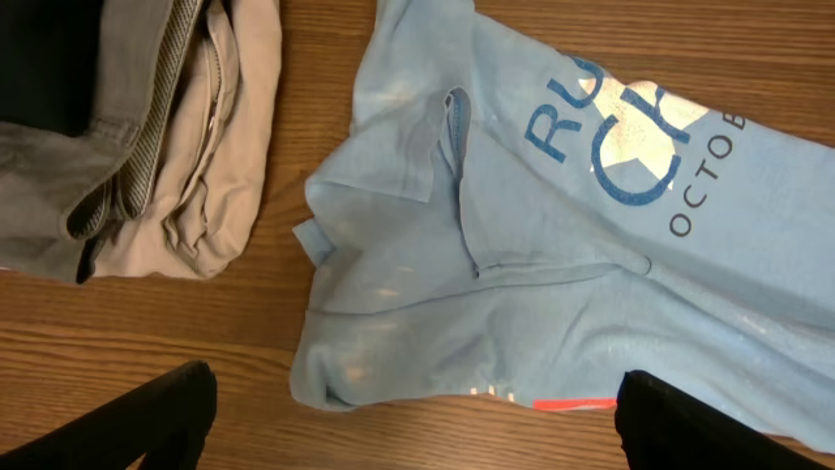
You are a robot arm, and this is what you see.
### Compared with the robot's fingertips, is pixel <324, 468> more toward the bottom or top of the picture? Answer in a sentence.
Pixel <324, 468> is closer to the bottom edge than the robot's fingertips.

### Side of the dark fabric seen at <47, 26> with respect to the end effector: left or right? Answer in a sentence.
The lateral correction needed for the dark fabric seen at <47, 26> is to the left.

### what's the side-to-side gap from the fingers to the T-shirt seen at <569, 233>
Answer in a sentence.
Lining my fingers up with the T-shirt seen at <569, 233> takes a sideways move of 3.8 inches to the right.

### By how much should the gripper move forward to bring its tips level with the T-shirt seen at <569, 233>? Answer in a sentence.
The forward offset of the T-shirt seen at <569, 233> from the gripper's fingertips along the gripper's pointing direction is 7.0 inches.

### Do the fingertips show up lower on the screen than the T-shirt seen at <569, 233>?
Yes.

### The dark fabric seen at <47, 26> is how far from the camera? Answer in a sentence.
The depth of the dark fabric seen at <47, 26> is 6.6 inches.

